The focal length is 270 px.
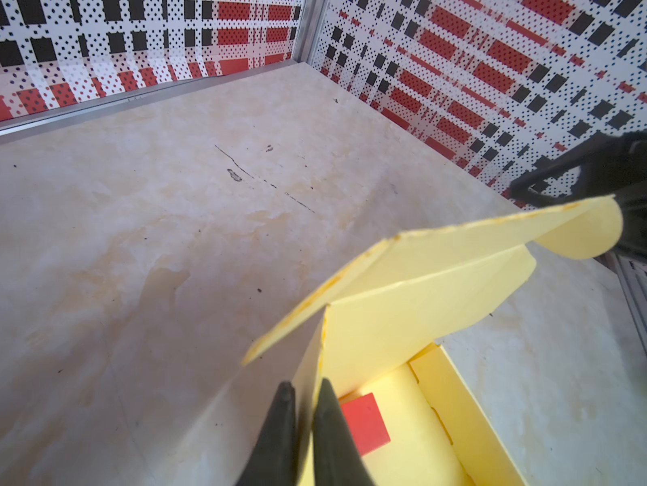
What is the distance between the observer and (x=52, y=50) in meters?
0.28

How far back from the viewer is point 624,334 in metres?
0.42

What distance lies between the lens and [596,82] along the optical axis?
462 mm

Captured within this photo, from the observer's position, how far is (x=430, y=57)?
538 mm

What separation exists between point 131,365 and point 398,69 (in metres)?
0.64

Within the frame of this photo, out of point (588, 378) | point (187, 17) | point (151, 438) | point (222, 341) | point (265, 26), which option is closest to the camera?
point (151, 438)

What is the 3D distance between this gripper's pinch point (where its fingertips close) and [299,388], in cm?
0.6

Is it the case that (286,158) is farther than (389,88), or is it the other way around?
(389,88)

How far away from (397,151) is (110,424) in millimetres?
493

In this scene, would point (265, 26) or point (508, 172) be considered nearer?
point (265, 26)

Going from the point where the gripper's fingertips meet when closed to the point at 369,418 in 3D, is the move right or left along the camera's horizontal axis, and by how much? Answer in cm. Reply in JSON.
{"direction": "right", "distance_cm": 3.9}

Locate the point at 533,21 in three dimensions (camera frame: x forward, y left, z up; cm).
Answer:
(45.7, -33.2, 33.0)

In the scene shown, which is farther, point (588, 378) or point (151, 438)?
point (588, 378)

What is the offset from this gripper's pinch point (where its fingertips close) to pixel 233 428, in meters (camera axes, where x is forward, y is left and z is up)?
(0.083, 0.052, -0.064)

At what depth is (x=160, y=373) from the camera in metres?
0.18

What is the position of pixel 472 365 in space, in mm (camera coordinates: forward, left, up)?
(284, -147, -113)

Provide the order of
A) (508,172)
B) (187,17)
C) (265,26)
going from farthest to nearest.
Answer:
(508,172)
(265,26)
(187,17)

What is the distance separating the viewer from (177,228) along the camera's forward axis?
0.24 metres

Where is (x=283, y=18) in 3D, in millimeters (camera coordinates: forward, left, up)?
(526, 80, 411)

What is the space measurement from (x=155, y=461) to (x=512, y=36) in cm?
68.3

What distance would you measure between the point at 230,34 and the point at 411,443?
0.57 meters

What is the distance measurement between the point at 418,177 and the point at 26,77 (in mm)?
518

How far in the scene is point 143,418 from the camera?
0.16m

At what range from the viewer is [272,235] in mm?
282

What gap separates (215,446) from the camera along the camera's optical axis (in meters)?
0.17

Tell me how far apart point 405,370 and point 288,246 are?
154 mm

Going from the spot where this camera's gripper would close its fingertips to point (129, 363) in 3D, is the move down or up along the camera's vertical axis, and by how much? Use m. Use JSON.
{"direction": "down", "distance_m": 0.025}
